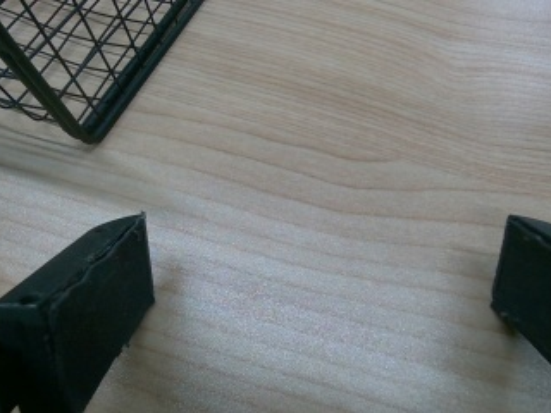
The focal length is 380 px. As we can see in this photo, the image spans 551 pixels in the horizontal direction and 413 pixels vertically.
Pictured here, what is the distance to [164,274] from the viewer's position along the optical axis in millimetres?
102

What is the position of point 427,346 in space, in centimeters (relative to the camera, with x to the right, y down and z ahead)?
(3.7, 3.4, 9.0)

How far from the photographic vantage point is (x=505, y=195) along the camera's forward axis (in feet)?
0.35

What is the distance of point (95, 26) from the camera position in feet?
0.48

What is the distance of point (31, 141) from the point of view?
0.12 metres

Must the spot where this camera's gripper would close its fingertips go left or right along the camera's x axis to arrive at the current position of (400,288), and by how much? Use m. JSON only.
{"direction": "right", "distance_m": 0.019}

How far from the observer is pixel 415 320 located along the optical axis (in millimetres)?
93

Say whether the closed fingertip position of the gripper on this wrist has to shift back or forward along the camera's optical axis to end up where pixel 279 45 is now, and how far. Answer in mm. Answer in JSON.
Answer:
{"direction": "forward", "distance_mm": 28}

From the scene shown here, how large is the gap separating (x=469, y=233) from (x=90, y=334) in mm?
95

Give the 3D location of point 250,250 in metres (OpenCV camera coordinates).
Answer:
(-0.007, 0.012, 0.103)

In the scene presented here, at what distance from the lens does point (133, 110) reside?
0.420ft

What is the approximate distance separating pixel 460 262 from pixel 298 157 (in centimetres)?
5.5

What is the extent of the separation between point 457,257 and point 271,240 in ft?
0.17

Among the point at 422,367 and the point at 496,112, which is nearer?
the point at 422,367

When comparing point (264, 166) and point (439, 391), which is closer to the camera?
point (439, 391)

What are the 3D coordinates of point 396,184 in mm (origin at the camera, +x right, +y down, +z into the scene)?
(37, -6, 111)

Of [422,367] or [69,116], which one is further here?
[69,116]

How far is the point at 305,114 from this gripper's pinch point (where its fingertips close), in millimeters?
39

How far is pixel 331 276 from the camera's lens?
0.325ft

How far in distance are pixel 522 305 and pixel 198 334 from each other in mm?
73

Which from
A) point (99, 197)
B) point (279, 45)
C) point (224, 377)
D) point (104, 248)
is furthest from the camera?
point (279, 45)

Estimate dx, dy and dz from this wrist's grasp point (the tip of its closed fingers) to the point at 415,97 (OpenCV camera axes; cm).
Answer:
(3.5, -4.4, 1.5)

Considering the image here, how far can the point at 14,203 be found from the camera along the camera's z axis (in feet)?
0.37

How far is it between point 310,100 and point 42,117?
9.0 centimetres

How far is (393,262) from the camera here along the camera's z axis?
0.10m

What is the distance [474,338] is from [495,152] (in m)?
0.06

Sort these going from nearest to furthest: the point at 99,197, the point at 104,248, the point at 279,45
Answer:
1. the point at 104,248
2. the point at 99,197
3. the point at 279,45
